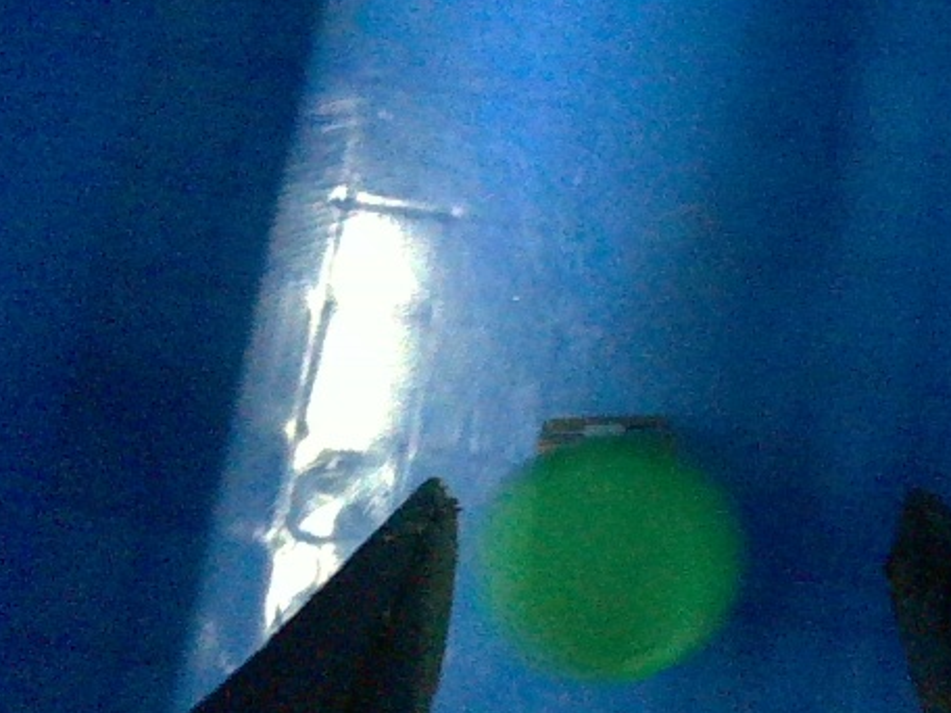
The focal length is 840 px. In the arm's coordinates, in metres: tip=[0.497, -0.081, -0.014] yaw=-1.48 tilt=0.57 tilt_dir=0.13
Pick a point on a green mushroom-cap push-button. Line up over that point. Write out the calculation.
Green mushroom-cap push-button: pixel (612, 557)
Where the gripper would land: (661, 487)
Offset right in the image: about -0.007 m
Offset up in the image: about -0.009 m
Image right, in the arm's axes = (cos(yaw), sin(yaw)) = (cos(-1.48), sin(-1.48)) = (0.091, -0.996)
Image up, in the arm's axes = (-sin(yaw), cos(yaw)) = (0.996, 0.091)
Move = offset right * image right + offset up * image up = -0.007 * (0.091, -0.996) + (-0.009) * (0.996, 0.091) = (-0.010, 0.006) m
Target = tip + move = (0.497, -0.081) + (-0.010, 0.006) = (0.487, -0.075) m
Distance to move = sqrt((-0.010)^2 + 0.006^2) = 0.012 m
Lined up to begin with (within 0.02 m)? 0.012 < 0.02, so yes
